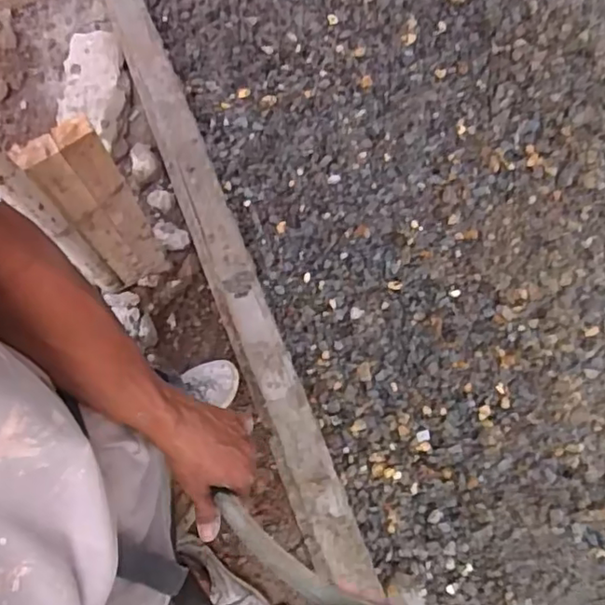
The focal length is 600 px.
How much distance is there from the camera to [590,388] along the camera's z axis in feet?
3.871

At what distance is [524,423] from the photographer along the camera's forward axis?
1.159 metres

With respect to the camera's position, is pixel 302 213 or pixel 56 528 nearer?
pixel 56 528

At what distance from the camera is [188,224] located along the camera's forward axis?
1.385 m

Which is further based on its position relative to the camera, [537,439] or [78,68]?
[78,68]

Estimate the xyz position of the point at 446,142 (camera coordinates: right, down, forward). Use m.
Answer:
(0.301, -0.335, 1.286)

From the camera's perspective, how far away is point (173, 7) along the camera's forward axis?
53.06 inches

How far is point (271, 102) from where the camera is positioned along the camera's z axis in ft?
4.210

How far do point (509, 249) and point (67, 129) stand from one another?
861mm

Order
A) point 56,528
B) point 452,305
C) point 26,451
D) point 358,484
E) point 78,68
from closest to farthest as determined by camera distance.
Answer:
point 26,451, point 56,528, point 358,484, point 452,305, point 78,68

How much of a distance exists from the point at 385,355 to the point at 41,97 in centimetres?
107.5

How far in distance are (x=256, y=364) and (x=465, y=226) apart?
20.48 inches

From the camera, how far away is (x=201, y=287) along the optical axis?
1387 millimetres

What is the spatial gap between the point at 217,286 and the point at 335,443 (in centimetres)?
37.6

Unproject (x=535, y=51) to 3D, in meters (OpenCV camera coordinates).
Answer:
(0.496, -0.536, 1.327)

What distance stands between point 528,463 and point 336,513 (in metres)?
0.379

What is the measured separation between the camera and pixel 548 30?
4.364 feet

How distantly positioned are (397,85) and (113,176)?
670 mm

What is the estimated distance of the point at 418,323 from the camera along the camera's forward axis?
121.9cm

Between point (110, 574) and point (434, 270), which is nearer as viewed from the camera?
point (110, 574)

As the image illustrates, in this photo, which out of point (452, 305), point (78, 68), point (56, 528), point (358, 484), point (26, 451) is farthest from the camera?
point (78, 68)

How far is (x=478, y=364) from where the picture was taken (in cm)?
119.0

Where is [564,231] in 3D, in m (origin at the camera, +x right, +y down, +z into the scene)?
(0.525, -0.142, 1.247)
